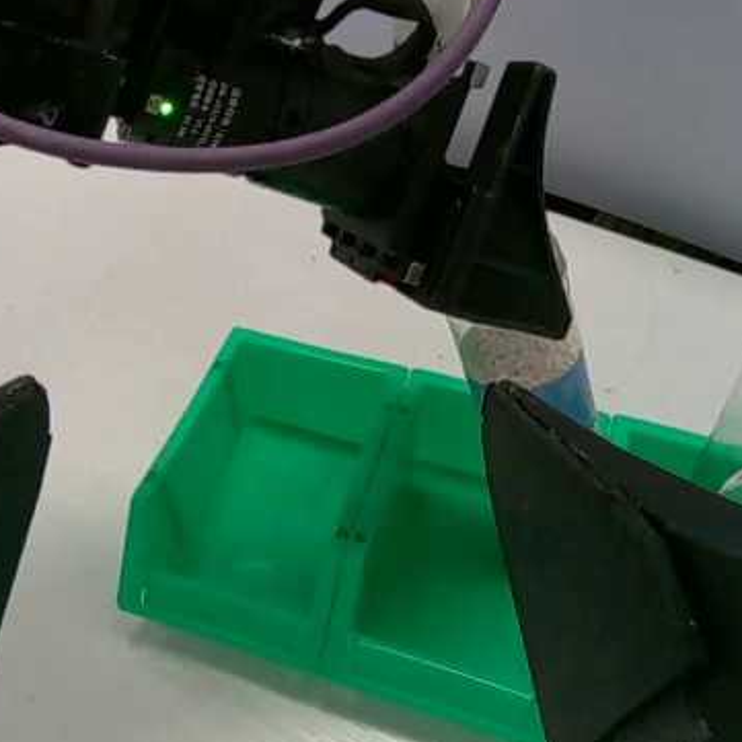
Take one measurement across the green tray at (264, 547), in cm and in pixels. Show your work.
True size ≈ 18.1 cm
Edges: (320, 675), (424, 373)
Size in pixels = √((424 − 320)² + (675 − 373)²) = 319 px
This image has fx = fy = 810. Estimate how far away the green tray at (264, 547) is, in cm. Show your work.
Distance from the camera = focal length × true size / size in pixels = 810 × 18.1 / 319 = 46.0 cm
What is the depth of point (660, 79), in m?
0.642
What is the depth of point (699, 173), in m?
0.672
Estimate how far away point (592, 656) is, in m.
0.095
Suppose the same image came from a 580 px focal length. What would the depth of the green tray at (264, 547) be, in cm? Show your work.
Distance from the camera = focal length × true size / size in pixels = 580 × 18.1 / 319 = 32.9 cm
